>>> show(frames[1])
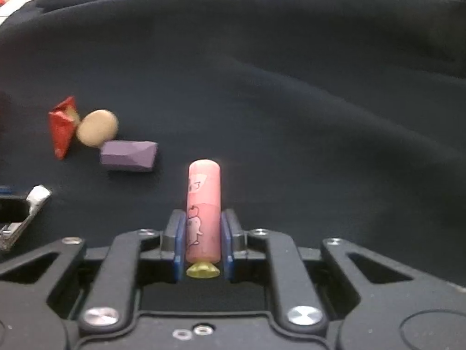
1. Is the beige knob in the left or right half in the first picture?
Left
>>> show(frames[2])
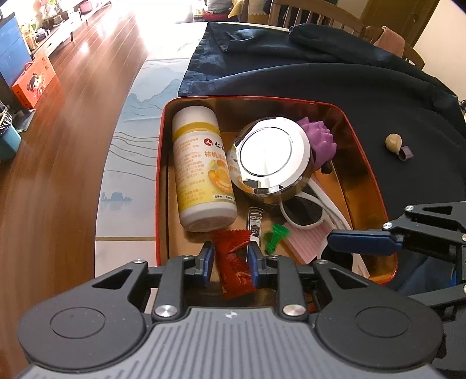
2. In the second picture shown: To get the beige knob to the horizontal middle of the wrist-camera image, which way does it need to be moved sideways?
Left
